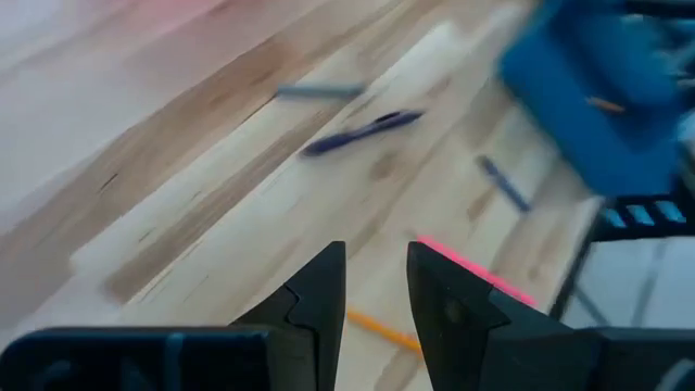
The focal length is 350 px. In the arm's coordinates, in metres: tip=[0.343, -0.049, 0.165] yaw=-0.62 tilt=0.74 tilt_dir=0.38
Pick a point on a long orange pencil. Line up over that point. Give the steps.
Long orange pencil: at (363, 319)
Where the gripper would land: (257, 277)
Error right in the picture ≈ 0.090 m
Error up in the picture ≈ -0.033 m
Picture right, in the arm's axes = (cos(yaw), sin(yaw)) = (cos(-0.62), sin(-0.62)) = (0.814, -0.581)
Picture up, in the arm's axes = (-sin(yaw), cos(yaw)) = (0.581, 0.814)
Move = error right × picture right + error up × picture up = 0.090 × (0.814, -0.581) + (-0.033) × (0.581, 0.814) = (0.054, -0.079) m
Target = tip + move = (0.343, -0.049) + (0.054, -0.079) = (0.397, -0.128) m
Distance to move = √(0.054² + (-0.079)²) = 0.096 m
Lined up before the move (within 0.02 m)? 0.096 ≥ 0.02, so no
